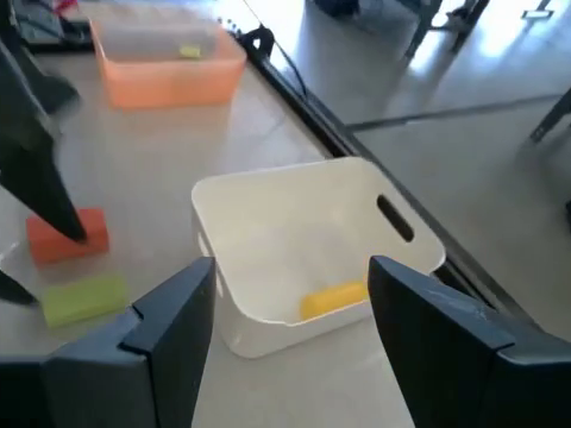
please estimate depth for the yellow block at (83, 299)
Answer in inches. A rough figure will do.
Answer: The yellow block at (83, 299) sits about 12 in away.
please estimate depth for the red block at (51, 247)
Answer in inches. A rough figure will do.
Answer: The red block at (51, 247) sits about 13 in away.
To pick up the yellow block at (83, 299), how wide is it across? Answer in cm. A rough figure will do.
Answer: That'd be about 3 cm.
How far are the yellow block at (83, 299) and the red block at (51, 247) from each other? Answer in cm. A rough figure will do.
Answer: They're about 6 cm apart.
